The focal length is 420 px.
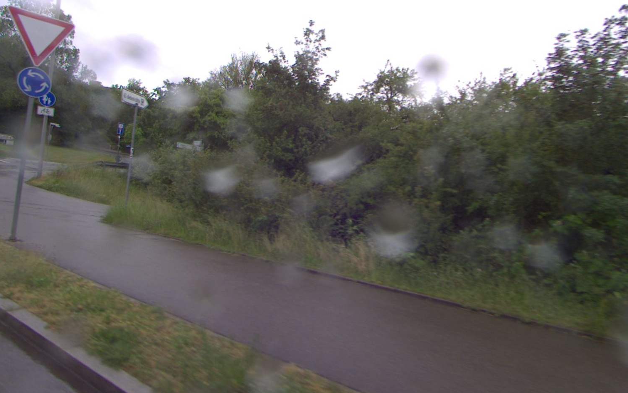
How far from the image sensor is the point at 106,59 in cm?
656

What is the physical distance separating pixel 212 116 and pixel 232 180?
16.7 metres

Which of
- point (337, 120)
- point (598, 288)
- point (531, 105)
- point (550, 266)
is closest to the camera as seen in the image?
point (598, 288)

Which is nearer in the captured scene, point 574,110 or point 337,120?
point 574,110

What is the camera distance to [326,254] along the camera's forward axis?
8.08m

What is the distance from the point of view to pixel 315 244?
27.6 feet

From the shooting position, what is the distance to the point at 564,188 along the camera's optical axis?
23.4 ft

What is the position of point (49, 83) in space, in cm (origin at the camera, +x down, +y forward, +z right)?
(-163, 622, -396)

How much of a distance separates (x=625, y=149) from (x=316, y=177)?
21.8 feet

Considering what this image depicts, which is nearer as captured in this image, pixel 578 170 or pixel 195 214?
pixel 578 170

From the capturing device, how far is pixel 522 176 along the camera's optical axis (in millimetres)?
6993

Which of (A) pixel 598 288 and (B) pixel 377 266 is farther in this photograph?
(B) pixel 377 266

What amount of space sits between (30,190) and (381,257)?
13.5 meters

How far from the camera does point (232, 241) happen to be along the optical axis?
8.88 m

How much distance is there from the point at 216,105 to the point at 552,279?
24.9 metres

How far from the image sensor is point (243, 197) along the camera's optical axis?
32.3 feet

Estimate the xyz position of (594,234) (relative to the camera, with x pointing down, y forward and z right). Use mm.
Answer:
(519, 5919, 4008)

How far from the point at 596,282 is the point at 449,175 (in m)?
3.42

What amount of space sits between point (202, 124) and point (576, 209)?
72.9 feet

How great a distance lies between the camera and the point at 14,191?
44.9 ft

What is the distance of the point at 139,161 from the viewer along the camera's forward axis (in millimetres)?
23927

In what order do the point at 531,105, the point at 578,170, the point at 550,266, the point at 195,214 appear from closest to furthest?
the point at 550,266, the point at 531,105, the point at 578,170, the point at 195,214

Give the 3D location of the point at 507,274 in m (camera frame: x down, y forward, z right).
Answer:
(1.17, 6.48, 3.01)
